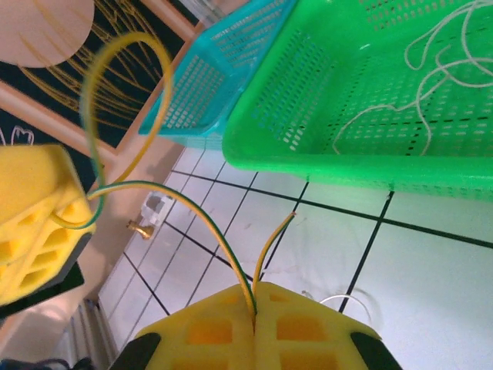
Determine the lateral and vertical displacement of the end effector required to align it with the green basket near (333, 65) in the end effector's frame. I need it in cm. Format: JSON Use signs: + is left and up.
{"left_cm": -10.4, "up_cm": 4.2}
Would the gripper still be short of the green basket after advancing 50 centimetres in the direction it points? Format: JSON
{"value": false}
